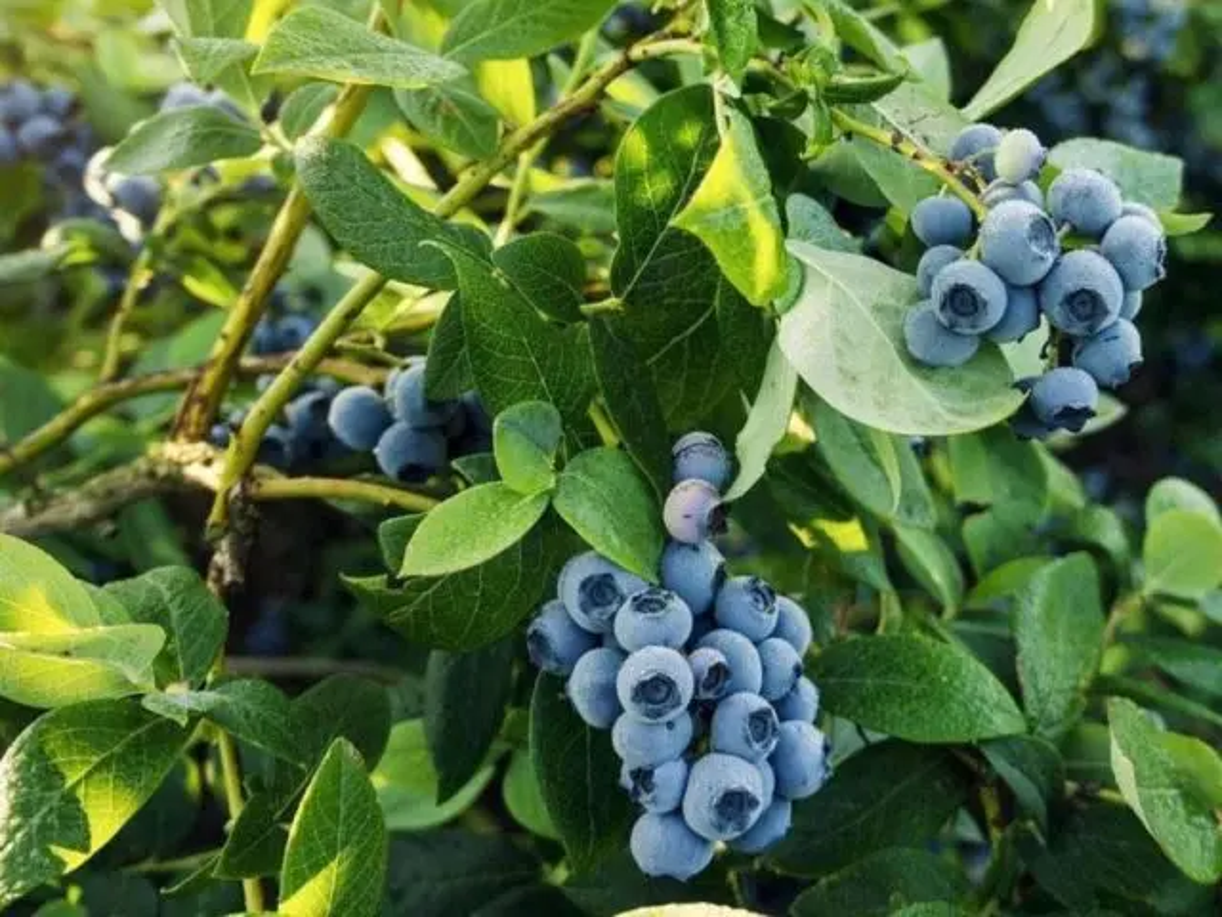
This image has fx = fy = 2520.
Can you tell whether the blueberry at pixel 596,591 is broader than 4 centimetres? no
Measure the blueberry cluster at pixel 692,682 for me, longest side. around 7.8 centimetres
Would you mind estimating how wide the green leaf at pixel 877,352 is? around 2.7 centimetres
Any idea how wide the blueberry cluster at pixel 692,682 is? around 4.6 centimetres
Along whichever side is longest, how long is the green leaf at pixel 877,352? around 5.1 centimetres
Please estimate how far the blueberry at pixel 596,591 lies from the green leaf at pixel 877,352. around 7.0 centimetres
